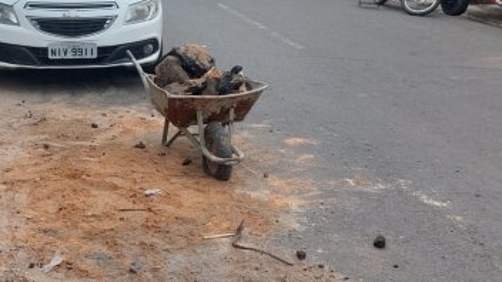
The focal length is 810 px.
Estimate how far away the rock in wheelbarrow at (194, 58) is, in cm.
603.1
